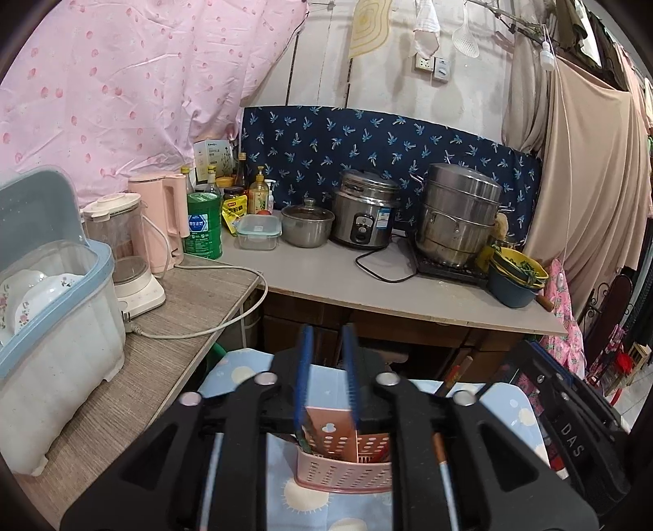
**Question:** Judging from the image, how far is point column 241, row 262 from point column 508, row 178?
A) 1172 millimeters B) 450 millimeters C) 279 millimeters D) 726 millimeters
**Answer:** A

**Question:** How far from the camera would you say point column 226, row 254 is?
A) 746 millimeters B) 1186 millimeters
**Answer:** A

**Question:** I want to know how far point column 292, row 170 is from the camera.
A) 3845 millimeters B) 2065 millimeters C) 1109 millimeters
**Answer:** C

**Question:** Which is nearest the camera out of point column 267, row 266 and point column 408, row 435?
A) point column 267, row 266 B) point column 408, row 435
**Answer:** B

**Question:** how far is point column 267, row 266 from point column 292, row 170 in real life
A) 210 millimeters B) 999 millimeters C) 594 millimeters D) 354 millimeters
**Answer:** C

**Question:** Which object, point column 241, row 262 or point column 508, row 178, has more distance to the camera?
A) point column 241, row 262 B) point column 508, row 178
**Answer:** B

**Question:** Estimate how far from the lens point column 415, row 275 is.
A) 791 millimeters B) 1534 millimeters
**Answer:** A

